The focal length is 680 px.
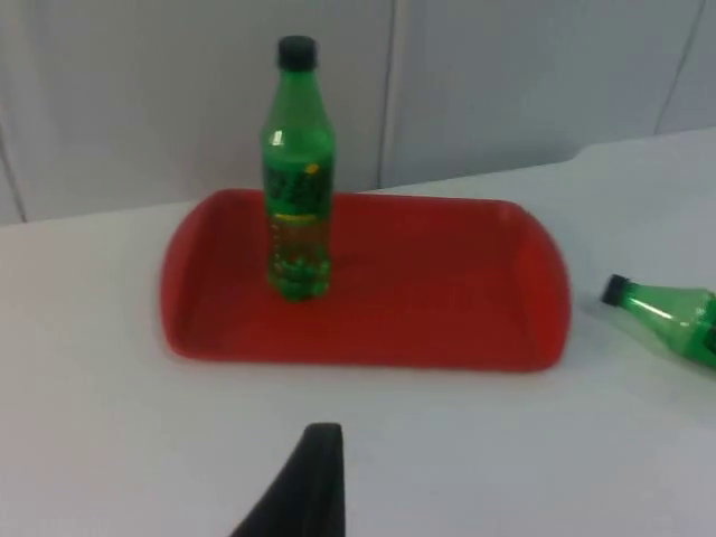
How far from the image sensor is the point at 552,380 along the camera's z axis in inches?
23.72

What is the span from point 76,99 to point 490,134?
1.567 feet

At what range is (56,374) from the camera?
574mm

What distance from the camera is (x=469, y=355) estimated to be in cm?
61.3

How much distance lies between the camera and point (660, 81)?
2.949 feet

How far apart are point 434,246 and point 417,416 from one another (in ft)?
0.74

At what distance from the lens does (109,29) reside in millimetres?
635

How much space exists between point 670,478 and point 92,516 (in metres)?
0.43

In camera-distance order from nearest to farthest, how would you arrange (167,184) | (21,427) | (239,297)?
(21,427), (239,297), (167,184)

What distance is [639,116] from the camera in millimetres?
929

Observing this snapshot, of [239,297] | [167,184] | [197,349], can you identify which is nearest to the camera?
[197,349]

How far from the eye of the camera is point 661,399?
1.950ft

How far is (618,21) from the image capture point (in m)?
0.82

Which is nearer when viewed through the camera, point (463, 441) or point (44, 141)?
point (463, 441)

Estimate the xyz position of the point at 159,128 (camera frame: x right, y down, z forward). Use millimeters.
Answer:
(-209, -157, 712)

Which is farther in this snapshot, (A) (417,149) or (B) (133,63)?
(A) (417,149)

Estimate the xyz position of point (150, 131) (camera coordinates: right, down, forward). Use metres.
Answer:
(-0.218, -0.154, 0.711)

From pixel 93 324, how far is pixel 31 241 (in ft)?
0.49

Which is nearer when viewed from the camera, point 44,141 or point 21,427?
point 21,427

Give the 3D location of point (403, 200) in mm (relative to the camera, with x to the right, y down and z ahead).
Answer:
(46, -89, 766)

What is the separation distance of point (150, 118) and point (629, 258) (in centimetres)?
52.4

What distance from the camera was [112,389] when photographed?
566mm

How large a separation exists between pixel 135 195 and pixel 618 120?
622mm
